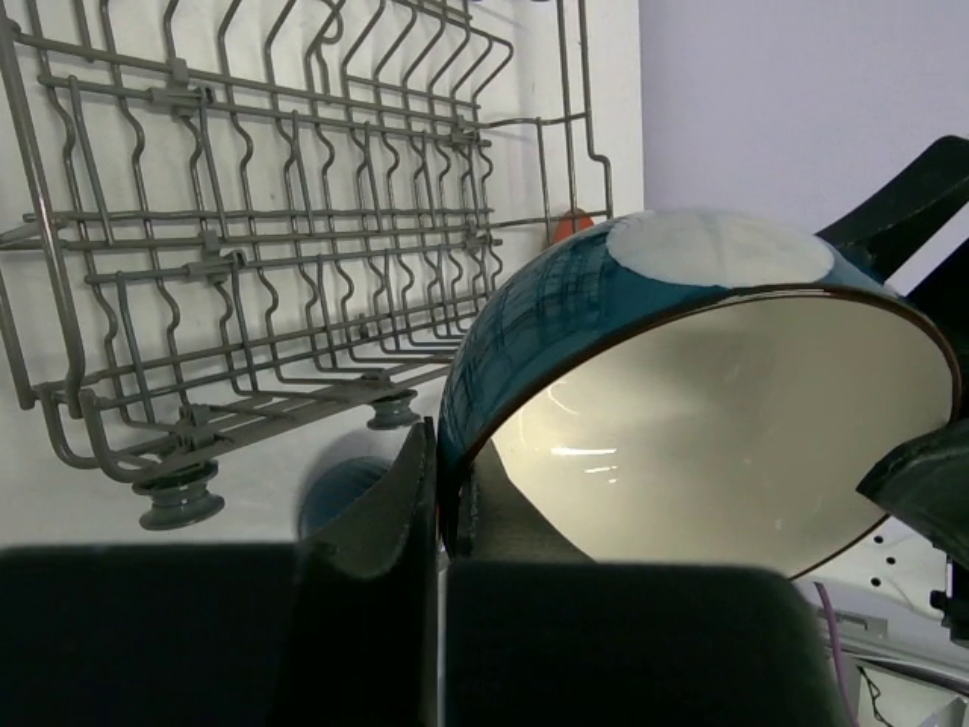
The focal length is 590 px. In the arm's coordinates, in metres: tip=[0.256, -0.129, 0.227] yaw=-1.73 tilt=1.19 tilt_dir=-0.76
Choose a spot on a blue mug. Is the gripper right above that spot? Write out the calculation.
Blue mug: at (688, 379)
Going straight down, the gripper lands at: (103, 400)
Error right in the picture ≈ 0.051 m
Error up in the picture ≈ 0.014 m
Picture right, in the arm's axes = (cos(yaw), sin(yaw)) = (cos(-1.73), sin(-1.73)) = (-0.159, -0.987)
Picture up, in the arm's axes = (-sin(yaw), cos(yaw)) = (0.987, -0.159)
Move = error right × picture right + error up × picture up = 0.051 × (-0.159, -0.987) + 0.014 × (0.987, -0.159) = (0.006, -0.053) m
Goal = tip + move = (0.256, -0.129) + (0.006, -0.053) = (0.262, -0.182) m
Distance to move = √(0.006² + (-0.053)²) = 0.053 m
Lined up (within 0.02 m)? 0.053 ≥ 0.02, so no
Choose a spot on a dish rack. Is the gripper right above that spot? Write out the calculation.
Dish rack: at (267, 238)
Going straight down, the gripper lands at: (103, 400)
Error right in the picture ≈ 0.085 m
Error up in the picture ≈ 0.088 m
Picture right, in the arm's axes = (cos(yaw), sin(yaw)) = (cos(-1.73), sin(-1.73)) = (-0.159, -0.987)
Picture up, in the arm's axes = (-sin(yaw), cos(yaw)) = (0.987, -0.159)
Move = error right × picture right + error up × picture up = 0.085 × (-0.159, -0.987) + 0.088 × (0.987, -0.159) = (0.073, -0.098) m
Goal = tip + move = (0.256, -0.129) + (0.073, -0.098) = (0.329, -0.227) m
Distance to move = √(0.073² + (-0.098)²) = 0.122 m
Lined up (within 0.02 m)? 0.122 ≥ 0.02, so no
